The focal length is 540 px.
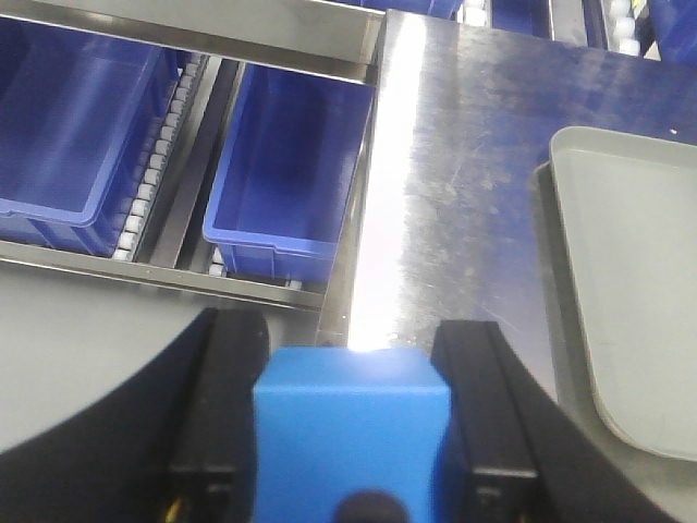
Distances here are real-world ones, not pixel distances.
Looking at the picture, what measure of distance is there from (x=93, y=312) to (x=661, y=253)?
97.1 centimetres

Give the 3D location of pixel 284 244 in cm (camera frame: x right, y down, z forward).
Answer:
(-8.2, 0.9, 81.0)

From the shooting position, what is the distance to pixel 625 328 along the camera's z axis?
0.329 metres

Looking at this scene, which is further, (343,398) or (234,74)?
(234,74)

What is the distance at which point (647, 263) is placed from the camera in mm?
359

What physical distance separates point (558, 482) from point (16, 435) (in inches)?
42.73

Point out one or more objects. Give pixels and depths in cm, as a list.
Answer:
- blue block (352,410): 8.4 cm
- smaller blue bin (289,163): 104.2 cm
- shelf (163,270): 93.8 cm

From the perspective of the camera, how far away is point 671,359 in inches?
12.61

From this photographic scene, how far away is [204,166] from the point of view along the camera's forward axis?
105.1 centimetres

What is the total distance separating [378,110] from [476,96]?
0.087 metres

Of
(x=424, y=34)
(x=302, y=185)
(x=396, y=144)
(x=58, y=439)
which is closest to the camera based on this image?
(x=58, y=439)

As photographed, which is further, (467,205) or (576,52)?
(576,52)

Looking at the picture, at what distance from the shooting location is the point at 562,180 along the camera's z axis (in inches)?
15.10

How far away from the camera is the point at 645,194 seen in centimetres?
39.6

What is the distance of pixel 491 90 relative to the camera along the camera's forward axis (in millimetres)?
451

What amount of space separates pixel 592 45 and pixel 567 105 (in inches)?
5.14

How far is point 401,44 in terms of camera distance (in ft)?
1.551

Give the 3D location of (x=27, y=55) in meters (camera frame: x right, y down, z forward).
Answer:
(-0.621, -0.366, 1.079)
